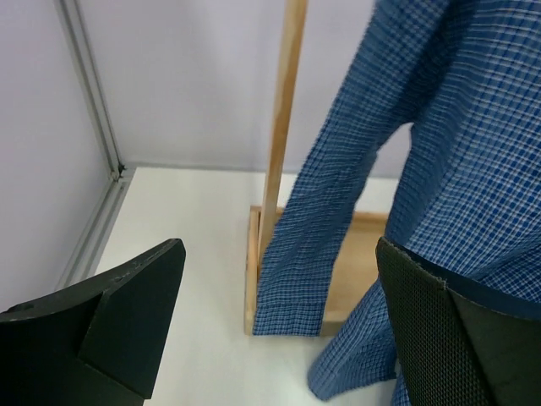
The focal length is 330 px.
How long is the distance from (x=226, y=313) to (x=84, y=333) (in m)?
0.481

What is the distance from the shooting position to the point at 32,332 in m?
0.060

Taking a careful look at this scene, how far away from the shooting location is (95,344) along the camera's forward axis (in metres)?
0.080

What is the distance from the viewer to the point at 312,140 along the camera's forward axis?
2.587ft

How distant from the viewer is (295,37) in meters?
0.301

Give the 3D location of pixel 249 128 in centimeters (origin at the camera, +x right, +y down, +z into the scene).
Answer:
(-5.8, -17.3, 75.8)

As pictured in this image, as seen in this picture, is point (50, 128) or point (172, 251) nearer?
point (172, 251)

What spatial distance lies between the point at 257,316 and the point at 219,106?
18.32 inches

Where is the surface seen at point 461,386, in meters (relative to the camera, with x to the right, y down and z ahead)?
(0.045, 0.044, 0.079)

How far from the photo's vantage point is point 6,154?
444 mm

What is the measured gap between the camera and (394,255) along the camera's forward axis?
0.412 feet

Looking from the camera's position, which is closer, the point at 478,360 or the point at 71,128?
the point at 478,360

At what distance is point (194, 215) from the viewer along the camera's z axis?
0.683 meters

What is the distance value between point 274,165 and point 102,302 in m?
0.328

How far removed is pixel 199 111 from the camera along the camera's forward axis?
2.371ft

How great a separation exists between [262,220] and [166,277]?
13.73 inches

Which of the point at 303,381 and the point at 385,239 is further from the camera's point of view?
the point at 303,381
